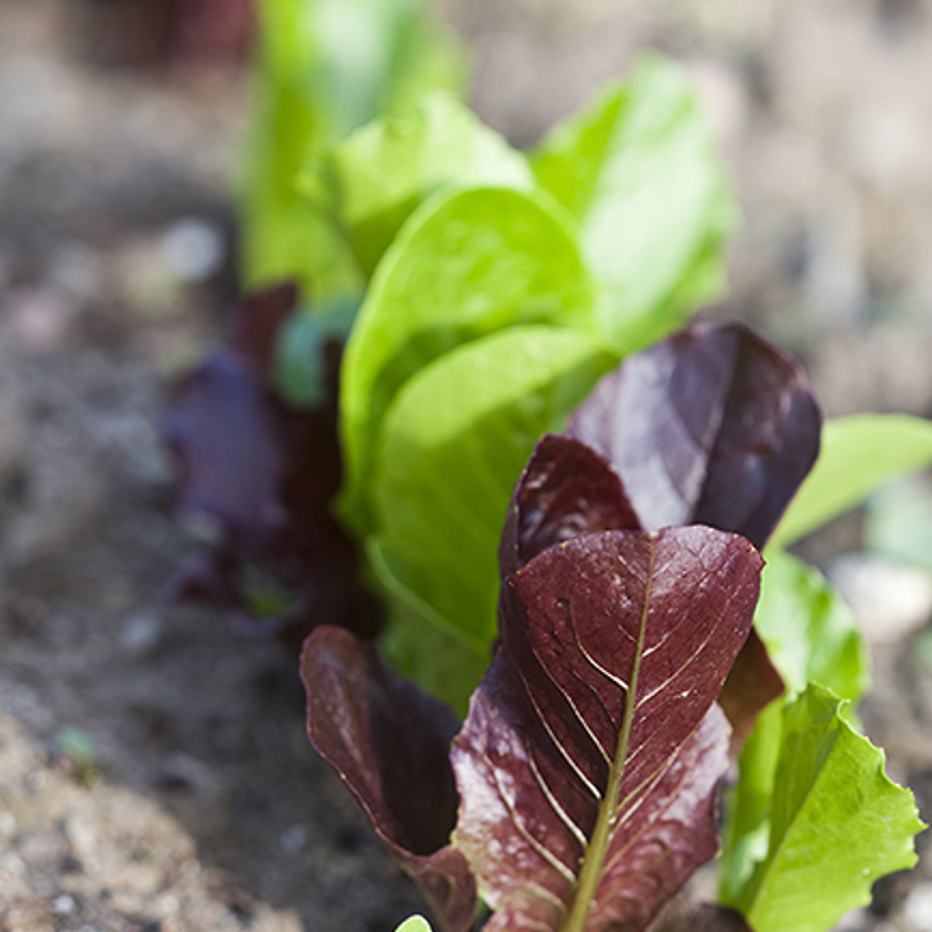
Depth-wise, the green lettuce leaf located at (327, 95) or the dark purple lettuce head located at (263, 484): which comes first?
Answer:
The dark purple lettuce head.
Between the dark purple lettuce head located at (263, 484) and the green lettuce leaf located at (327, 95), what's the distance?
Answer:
About 108 millimeters.
